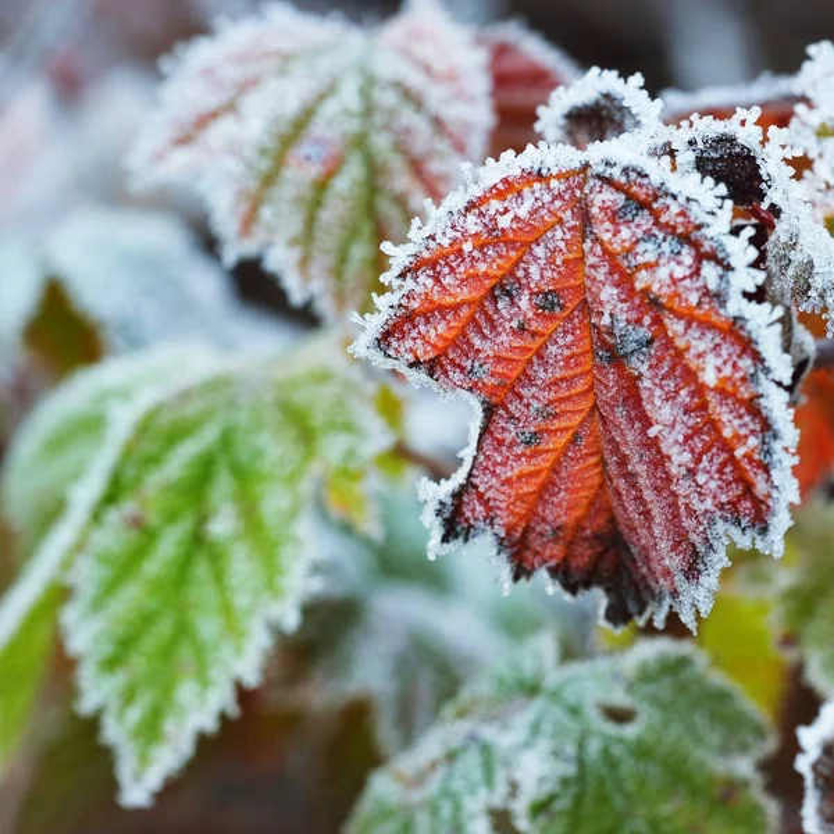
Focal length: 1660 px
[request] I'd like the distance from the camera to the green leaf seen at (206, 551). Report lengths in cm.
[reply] Close to 21.3 cm.
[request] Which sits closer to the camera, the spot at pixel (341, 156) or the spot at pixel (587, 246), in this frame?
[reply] Closer: the spot at pixel (587, 246)
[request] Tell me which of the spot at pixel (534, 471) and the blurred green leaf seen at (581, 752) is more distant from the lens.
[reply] The blurred green leaf seen at (581, 752).
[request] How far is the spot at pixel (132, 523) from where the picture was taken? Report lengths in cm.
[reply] Approximately 21.4 cm.
